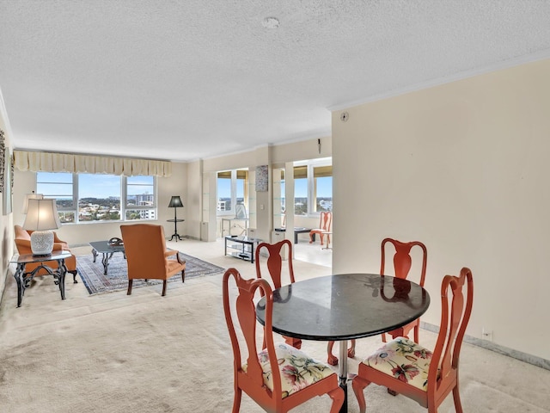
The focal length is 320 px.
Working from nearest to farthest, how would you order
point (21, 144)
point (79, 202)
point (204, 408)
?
point (204, 408) → point (21, 144) → point (79, 202)

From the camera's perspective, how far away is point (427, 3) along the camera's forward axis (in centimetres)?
179

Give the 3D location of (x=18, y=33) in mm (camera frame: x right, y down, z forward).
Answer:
(-1712, -1156, 2133)

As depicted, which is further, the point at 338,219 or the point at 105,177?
the point at 105,177

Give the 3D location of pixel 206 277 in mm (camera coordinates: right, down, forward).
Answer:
(-1068, 1108, 4996)

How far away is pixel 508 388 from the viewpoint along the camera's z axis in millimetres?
2125

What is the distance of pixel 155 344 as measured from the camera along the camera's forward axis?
2775 millimetres

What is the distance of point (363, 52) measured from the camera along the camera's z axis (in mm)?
2420

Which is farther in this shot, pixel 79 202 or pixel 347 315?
pixel 79 202

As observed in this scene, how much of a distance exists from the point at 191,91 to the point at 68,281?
3494 millimetres

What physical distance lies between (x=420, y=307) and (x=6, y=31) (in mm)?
3132

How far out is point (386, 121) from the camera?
11.0ft

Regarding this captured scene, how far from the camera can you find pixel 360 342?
2805mm

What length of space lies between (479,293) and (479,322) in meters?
0.24

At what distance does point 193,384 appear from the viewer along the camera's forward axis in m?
2.18

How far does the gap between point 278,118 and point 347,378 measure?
3350 mm

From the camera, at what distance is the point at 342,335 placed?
56.8 inches

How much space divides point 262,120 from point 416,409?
12.3 ft

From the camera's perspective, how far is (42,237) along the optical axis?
4.04m

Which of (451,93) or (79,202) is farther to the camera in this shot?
(79,202)

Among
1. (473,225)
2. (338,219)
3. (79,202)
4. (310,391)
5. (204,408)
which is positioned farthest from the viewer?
(79,202)

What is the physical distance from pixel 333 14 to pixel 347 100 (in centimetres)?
174

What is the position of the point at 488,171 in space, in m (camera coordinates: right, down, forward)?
(1.78, -0.29, 2.66)
